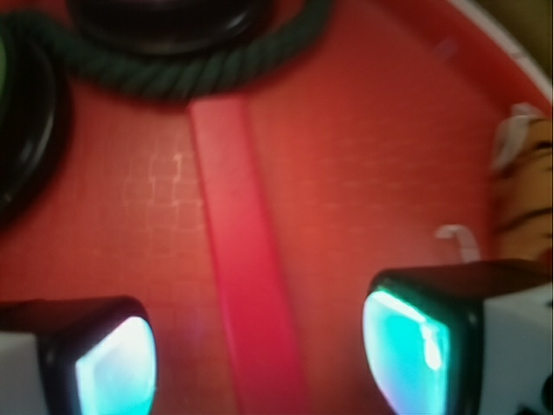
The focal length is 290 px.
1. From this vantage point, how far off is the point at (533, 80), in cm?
Approximately 10.4 centimetres.
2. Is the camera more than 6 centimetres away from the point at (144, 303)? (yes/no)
Yes
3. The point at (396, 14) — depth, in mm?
I'd estimate 120 millimetres.
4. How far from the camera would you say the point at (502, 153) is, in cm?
10.2 centimetres.
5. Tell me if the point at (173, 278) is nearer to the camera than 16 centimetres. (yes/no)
Yes
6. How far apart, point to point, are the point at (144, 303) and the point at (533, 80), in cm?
17.3 centimetres or so.
